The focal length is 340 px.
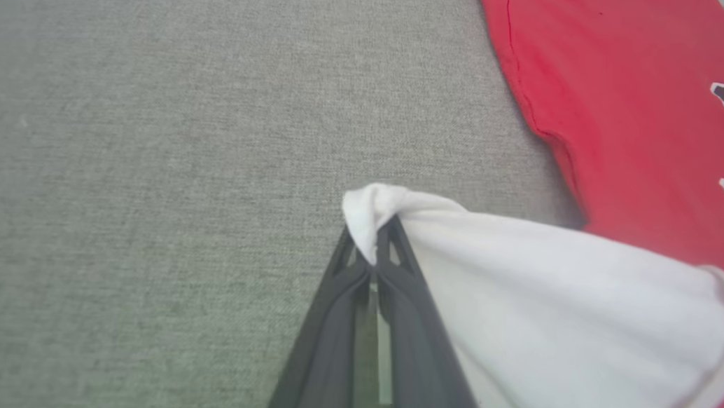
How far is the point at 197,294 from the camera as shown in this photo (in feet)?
0.367

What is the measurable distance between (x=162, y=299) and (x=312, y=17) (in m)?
0.165

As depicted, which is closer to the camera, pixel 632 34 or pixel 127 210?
pixel 127 210

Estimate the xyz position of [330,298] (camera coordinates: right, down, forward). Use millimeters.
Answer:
(-6, 20, 72)

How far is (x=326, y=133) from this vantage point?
0.147 m

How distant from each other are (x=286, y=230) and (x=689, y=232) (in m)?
0.164

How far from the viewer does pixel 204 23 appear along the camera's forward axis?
18.4 centimetres

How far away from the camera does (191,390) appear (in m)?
0.100

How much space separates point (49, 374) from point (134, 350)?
23 millimetres

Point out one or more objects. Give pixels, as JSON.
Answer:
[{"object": "white sleeve", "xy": [559, 291]}]

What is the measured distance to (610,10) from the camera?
0.228m

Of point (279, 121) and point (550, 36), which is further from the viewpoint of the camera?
point (550, 36)

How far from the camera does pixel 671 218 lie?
132 mm

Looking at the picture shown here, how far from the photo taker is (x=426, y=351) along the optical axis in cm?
6.2

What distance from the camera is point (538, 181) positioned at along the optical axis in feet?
0.464

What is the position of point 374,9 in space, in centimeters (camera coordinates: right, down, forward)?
(0.8, -12.0, 20.5)

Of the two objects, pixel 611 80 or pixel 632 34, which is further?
pixel 632 34

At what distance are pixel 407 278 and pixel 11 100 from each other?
7.40 inches
